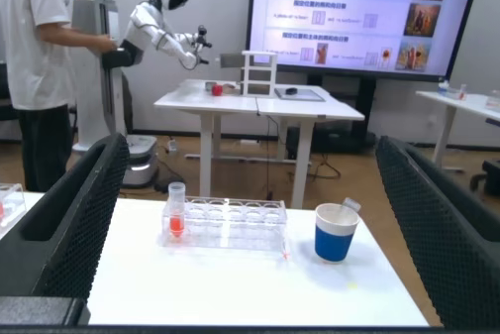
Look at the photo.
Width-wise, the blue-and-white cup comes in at 0.064 m.
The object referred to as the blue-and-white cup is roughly 0.105 m long.
